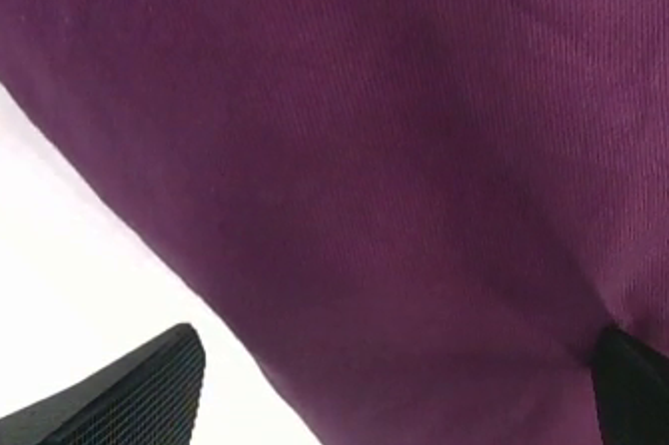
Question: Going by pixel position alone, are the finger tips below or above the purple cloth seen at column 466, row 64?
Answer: In the photo, the finger tips are below the purple cloth seen at column 466, row 64.

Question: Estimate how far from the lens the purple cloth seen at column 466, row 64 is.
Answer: Its depth is about 12.8 cm.

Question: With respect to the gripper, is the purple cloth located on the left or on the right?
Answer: Easy: right.

